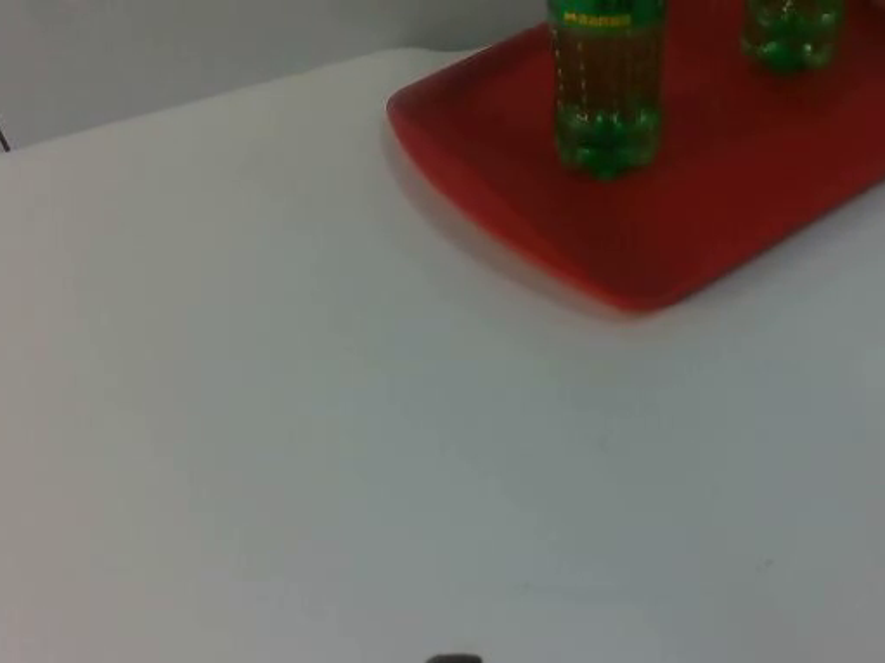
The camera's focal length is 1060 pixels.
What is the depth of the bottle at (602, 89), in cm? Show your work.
Actual size: about 5.8 cm
Edges: (556, 89), (658, 89)
Apparent size = 658 - 556 = 102 px
Distance = focal length * actual size / apparent size = 1060 * 5.8 / 102 = 60.3 cm
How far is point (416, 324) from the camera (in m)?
0.568
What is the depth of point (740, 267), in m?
0.579
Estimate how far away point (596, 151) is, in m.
0.620
